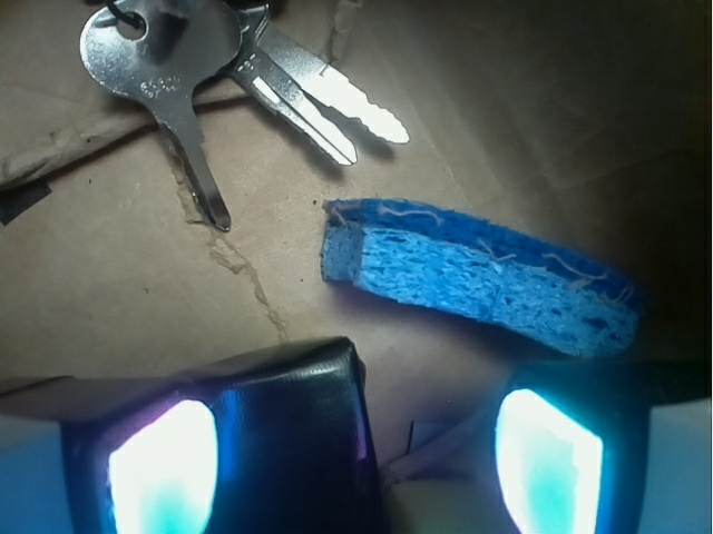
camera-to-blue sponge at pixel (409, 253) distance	2.7 in
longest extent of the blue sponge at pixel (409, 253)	2.9 in
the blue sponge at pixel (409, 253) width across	0.7 in
